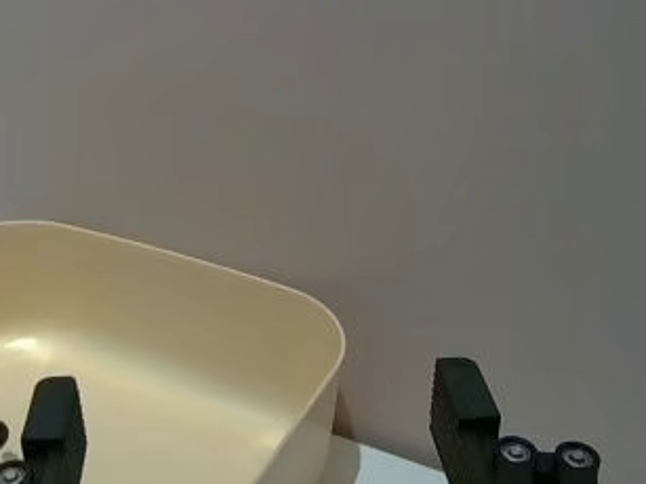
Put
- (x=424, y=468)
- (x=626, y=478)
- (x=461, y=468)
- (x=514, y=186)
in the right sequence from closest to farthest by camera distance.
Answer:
(x=461, y=468), (x=514, y=186), (x=626, y=478), (x=424, y=468)

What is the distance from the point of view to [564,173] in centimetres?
35.8

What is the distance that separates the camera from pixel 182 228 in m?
0.443

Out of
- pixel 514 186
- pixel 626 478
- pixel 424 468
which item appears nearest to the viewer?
pixel 514 186

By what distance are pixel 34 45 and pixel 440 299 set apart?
25.0 centimetres

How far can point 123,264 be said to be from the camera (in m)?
0.454

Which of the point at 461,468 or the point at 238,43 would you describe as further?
the point at 238,43

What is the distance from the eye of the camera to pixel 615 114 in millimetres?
341

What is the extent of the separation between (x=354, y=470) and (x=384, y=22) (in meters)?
0.223

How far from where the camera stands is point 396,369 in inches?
16.84

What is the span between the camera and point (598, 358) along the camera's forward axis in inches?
15.17

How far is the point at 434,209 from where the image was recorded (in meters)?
0.385

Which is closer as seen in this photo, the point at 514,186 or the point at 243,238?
the point at 514,186

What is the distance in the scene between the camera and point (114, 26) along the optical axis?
0.405 metres

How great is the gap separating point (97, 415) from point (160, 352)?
4.9 centimetres

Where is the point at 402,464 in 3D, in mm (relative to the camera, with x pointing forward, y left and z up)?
(435, -40, -114)

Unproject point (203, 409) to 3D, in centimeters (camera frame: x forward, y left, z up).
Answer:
(45.5, 6.6, -9.2)

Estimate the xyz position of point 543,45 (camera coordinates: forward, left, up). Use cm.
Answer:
(34.0, -8.8, 7.9)

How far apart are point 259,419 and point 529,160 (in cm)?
19.8

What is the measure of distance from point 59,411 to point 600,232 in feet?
0.877

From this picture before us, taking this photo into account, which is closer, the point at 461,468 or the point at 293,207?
the point at 461,468

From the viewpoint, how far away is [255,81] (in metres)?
0.390

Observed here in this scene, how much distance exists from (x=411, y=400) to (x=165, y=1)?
23.5 centimetres
